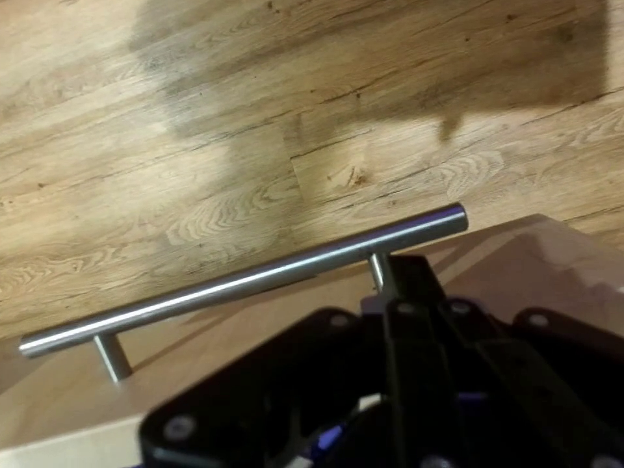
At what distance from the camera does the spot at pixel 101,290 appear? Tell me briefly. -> The spot at pixel 101,290 lies at roughly 1.058 metres from the camera.
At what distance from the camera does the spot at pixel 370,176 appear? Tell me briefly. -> The spot at pixel 370,176 lies at roughly 0.947 metres from the camera.
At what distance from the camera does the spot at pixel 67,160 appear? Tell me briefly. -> The spot at pixel 67,160 lies at roughly 1.010 metres from the camera.
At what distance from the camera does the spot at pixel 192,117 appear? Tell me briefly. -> The spot at pixel 192,117 lies at roughly 0.963 metres from the camera.
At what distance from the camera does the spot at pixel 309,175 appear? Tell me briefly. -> The spot at pixel 309,175 lies at roughly 0.959 metres from the camera.
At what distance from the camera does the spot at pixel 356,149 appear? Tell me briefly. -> The spot at pixel 356,149 lies at roughly 0.940 metres from the camera.
